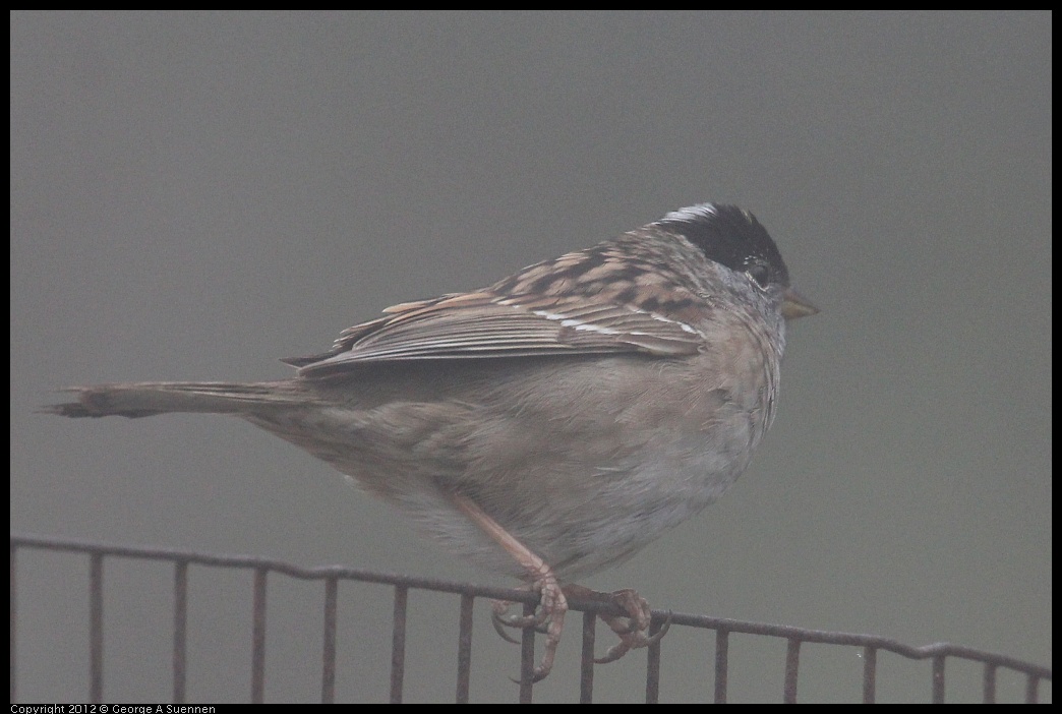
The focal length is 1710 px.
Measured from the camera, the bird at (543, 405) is 32.9 centimeters away.
